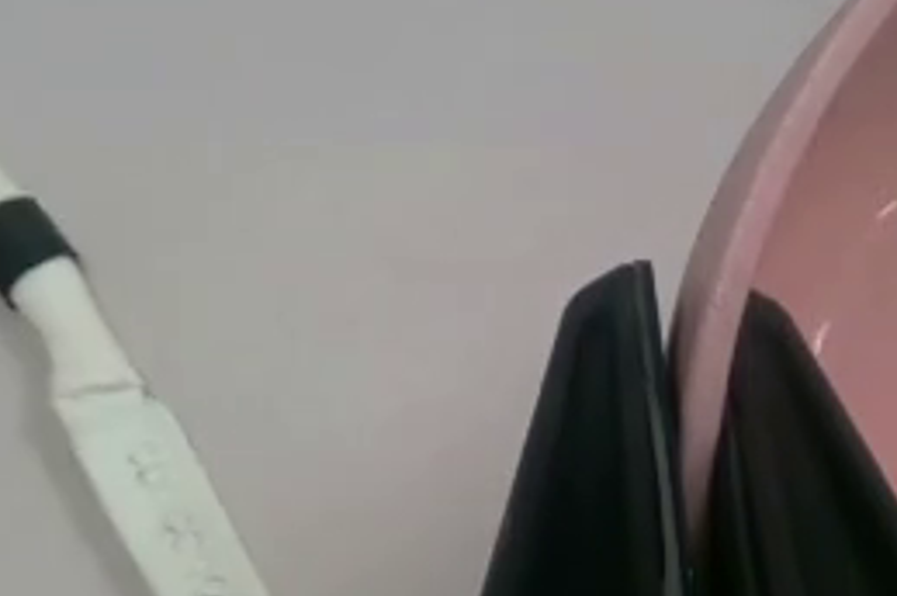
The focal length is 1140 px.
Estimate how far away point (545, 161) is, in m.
0.45
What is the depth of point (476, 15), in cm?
49.3
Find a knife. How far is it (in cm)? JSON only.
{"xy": [129, 479], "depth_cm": 29.8}
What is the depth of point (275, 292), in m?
0.36
